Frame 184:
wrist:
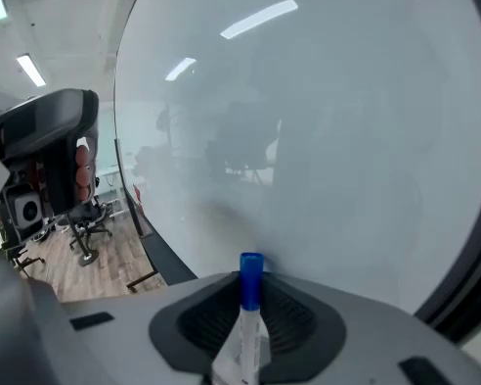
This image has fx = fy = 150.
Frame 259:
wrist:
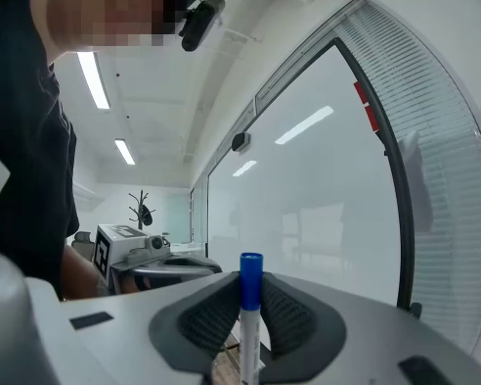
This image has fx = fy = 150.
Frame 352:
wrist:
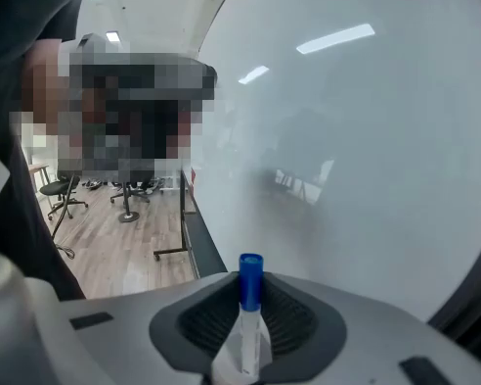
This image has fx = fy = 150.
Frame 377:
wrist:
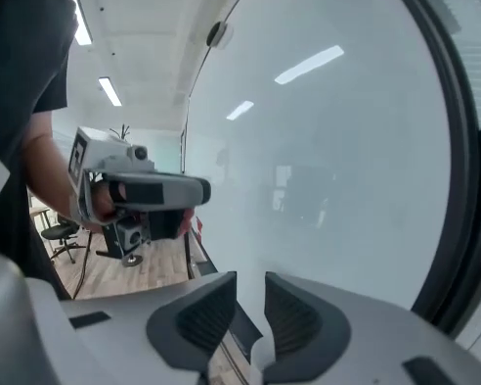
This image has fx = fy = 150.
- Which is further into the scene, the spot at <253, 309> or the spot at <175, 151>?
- Checking the spot at <253, 309> against the spot at <175, 151>, the farther from the camera turns out to be the spot at <175, 151>.
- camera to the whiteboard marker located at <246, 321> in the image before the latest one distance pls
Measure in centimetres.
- The whiteboard marker located at <246, 321> in the image before the latest one lies at roughly 9.5 centimetres from the camera.
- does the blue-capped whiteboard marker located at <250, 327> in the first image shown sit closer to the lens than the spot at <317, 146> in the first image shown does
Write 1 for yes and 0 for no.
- 0
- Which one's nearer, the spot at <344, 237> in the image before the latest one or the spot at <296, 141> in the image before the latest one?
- The spot at <344, 237> in the image before the latest one and the spot at <296, 141> in the image before the latest one differ in depth, and the closer of them is the spot at <344, 237> in the image before the latest one.
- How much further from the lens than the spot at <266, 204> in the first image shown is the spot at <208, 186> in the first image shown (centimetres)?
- The camera's distance to the spot at <208, 186> in the first image shown is greater than its distance to the spot at <266, 204> in the first image shown by 4.6 centimetres.
